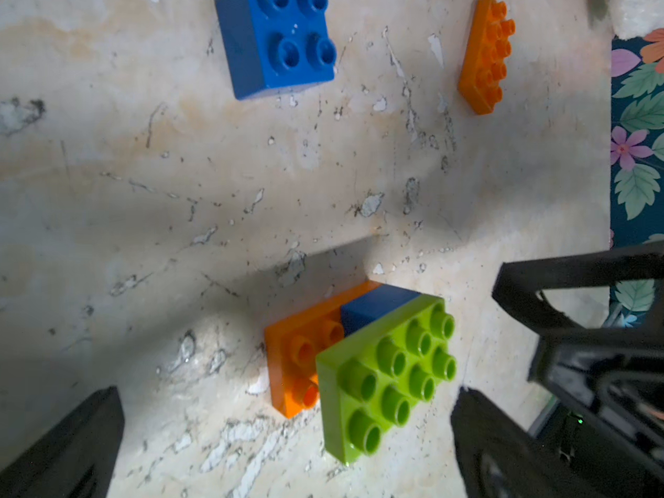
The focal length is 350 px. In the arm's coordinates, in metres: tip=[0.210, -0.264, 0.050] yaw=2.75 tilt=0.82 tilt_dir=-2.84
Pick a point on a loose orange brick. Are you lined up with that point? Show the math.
Loose orange brick: at (484, 55)
Where the gripper would land if lowered vertically: (225, 362)
Offset right in the image: about 0.171 m
Offset up in the image: about 0.142 m
Image right, in the arm's axes = (cos(yaw), sin(yaw)) = (cos(2.75), sin(2.75)) = (-0.924, 0.382)
Image up, in the arm's axes = (-sin(yaw), cos(yaw)) = (-0.382, -0.924)
Move = offset right * image right + offset up * image up = 0.171 * (-0.924, 0.382) + 0.142 * (-0.382, -0.924) = (-0.212, -0.066) m
New position = tip + move = (0.210, -0.264) + (-0.212, -0.066) = (-0.002, -0.330) m
Length of the move = sqrt((-0.212)^2 + (-0.066)^2) = 0.222 m
Lined up (within 0.02 m)? 0.222 >= 0.02, so no
